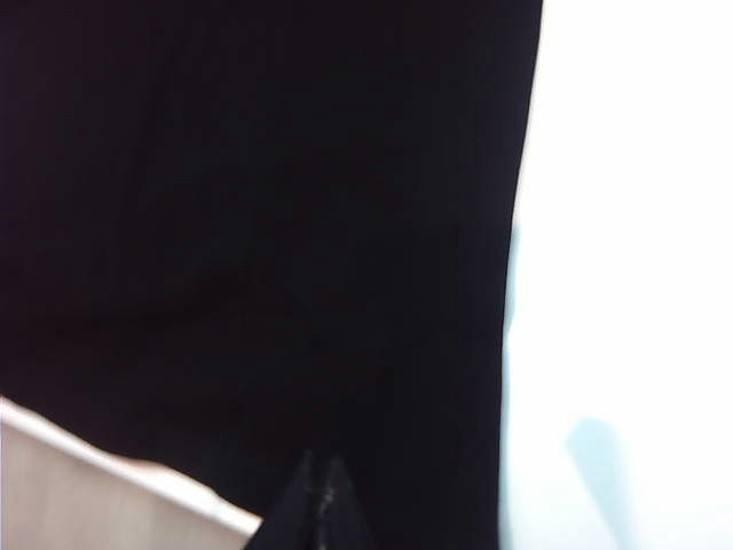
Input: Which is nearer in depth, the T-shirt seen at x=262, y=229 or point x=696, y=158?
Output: Point x=696, y=158.
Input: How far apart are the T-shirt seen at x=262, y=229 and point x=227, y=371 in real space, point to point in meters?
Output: 0.062m or so.
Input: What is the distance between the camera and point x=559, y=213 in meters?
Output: 0.163m.
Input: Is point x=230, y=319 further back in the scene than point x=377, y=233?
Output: yes
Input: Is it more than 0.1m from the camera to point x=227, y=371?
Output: yes
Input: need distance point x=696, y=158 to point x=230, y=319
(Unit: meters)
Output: Roughly 0.180m.
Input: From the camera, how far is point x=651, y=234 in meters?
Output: It's about 0.149m away.
